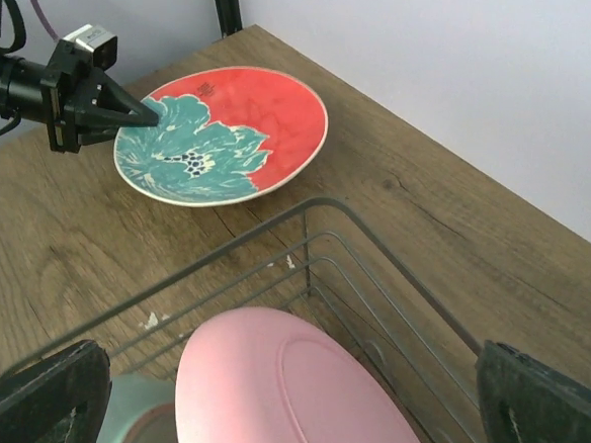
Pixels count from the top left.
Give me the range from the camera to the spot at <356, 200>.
43.0 cm

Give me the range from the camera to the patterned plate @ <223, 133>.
42.0 cm

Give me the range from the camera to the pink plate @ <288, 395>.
17.8 cm

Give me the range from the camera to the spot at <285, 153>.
38.2 cm

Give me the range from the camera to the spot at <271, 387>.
17.5 cm

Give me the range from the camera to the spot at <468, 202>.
42.2 cm

